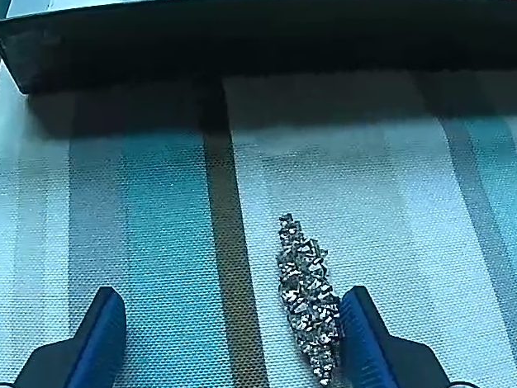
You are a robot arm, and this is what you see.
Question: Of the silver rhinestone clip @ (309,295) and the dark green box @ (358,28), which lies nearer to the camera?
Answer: The silver rhinestone clip, it seems.

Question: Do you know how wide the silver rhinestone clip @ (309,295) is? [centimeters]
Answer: Around 1.3 centimeters, I'd say.

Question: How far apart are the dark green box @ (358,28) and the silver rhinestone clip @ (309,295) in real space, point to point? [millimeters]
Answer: About 82 millimeters.

